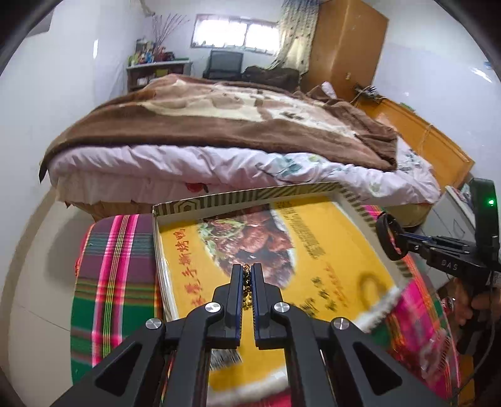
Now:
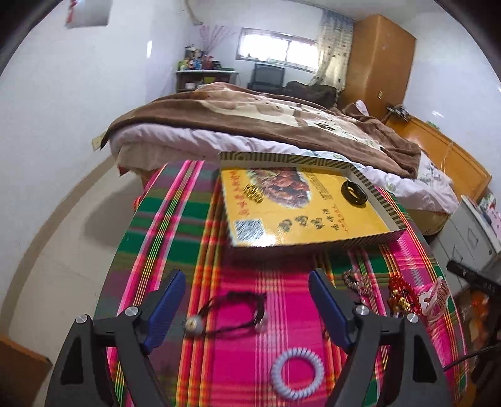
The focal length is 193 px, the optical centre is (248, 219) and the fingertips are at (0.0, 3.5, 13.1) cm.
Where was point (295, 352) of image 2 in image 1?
out of view
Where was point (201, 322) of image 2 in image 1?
out of view
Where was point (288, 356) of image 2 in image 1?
out of view
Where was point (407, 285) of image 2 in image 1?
[410, 351]
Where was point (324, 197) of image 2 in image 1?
[312, 255]
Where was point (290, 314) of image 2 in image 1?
out of view
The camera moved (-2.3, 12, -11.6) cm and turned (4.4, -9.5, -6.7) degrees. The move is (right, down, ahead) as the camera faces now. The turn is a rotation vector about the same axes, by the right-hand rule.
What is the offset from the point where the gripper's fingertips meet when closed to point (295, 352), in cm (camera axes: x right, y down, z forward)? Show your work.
In image 1: out of view, so can't triangulate
Estimated depth ≈ 14.9 cm
Right of the camera ≈ 4.5 cm
Down from the camera ≈ 12.8 cm
From the fingertips = (right, down, depth) − fingertips = (4.5, 12.8, 14.9) − (0.0, 3.5, 13.1) = (4.5, 9.3, 1.8) cm
Between the fingers? no
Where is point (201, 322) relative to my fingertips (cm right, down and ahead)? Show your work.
In image 1: out of view, so can't triangulate
Estimated depth ≈ 15.8 cm
Right of the camera ≈ -4.4 cm
Down from the camera ≈ 9.6 cm
From the fingertips = (right, down, depth) − fingertips = (-4.4, 9.6, 15.8) − (0.0, 3.5, 13.1) = (-4.4, 6.1, 2.7) cm
Between the fingers? no
